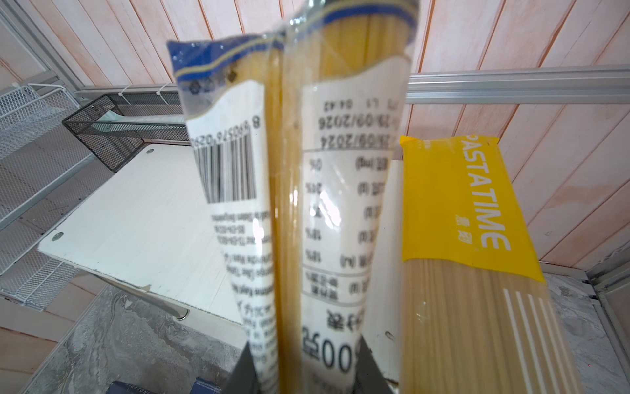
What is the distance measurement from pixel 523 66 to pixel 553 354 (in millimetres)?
340

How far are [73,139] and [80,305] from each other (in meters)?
0.439

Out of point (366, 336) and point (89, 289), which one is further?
point (89, 289)

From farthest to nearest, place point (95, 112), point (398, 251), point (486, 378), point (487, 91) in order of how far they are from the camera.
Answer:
point (95, 112), point (487, 91), point (398, 251), point (486, 378)

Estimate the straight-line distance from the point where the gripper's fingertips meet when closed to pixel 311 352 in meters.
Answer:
0.044

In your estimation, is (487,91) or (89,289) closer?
(487,91)

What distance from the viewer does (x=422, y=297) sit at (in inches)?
5.60

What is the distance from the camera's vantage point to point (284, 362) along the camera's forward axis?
58 mm

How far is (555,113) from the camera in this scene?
1.035 ft

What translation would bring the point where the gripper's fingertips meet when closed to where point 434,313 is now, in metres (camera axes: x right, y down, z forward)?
(0.084, 0.018, 0.040)

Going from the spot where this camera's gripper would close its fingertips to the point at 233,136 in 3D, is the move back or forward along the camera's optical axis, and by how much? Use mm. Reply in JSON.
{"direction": "back", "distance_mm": 41}

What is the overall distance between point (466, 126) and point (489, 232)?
283mm

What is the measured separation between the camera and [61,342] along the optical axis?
23.16 inches

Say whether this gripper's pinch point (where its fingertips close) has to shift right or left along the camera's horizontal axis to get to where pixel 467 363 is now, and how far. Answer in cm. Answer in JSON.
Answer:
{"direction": "right", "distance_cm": 9.0}

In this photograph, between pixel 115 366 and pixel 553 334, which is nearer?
pixel 553 334

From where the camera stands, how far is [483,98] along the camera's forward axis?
0.951 ft

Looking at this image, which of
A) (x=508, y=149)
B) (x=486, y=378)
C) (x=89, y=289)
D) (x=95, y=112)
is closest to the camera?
(x=486, y=378)

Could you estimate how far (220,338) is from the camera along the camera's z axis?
0.430 m

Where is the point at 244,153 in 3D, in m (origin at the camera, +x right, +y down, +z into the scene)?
(-0.013, -0.009, 0.053)

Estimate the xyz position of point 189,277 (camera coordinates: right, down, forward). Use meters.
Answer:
(-0.103, 0.074, 0.206)

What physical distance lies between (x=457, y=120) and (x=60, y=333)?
3.441 ft

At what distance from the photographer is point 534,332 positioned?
11.8 cm

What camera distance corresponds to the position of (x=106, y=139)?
50.4 cm

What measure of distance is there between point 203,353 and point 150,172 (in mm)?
384

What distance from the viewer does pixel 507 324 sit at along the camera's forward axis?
0.123 m

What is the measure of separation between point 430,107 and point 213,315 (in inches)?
16.03

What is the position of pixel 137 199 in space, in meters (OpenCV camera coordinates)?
(-0.217, 0.008, 0.295)
